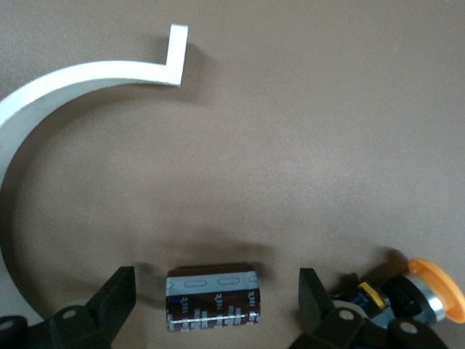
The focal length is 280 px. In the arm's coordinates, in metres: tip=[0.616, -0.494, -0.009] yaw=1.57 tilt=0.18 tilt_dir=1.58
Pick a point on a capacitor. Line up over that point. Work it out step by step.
Capacitor: pixel (213, 302)
Going straight down, the gripper lands at: (217, 284)
Error right in the image ≈ -0.005 m
Error up in the image ≈ 0.006 m (measured parallel to the ground, though from here the point appears below the landing spot)
Image right, in the arm's axes = (cos(yaw), sin(yaw)) = (cos(1.57), sin(1.57)) = (0.001, 1.000)
Image up, in the arm's axes = (-sin(yaw), cos(yaw)) = (-1.000, 0.001)
Move = error right × image right + error up × image up = -0.005 × (0.001, 1.000) + 0.006 × (-1.000, 0.001) = (-0.006, -0.005) m
Goal = tip + move = (0.616, -0.494) + (-0.006, -0.005) = (0.610, -0.499) m
Length of the move = √((-0.006)² + (-0.005)²) = 0.008 m
Lined up to begin with (within 0.02 m)? 0.008 < 0.02, so yes
